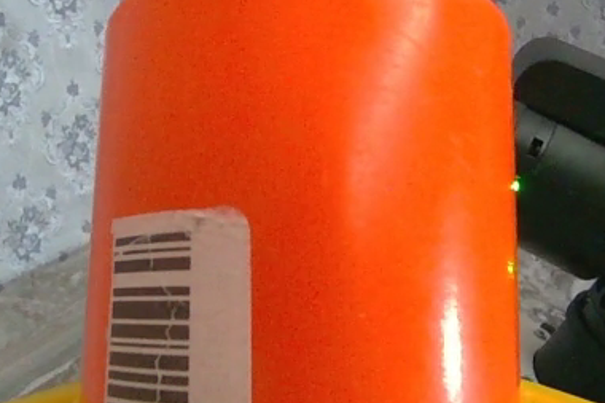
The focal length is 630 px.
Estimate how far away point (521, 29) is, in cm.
65.6
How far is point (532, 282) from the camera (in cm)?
55.2
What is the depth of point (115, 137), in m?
0.066
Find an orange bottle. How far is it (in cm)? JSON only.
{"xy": [304, 195], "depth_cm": 5.5}
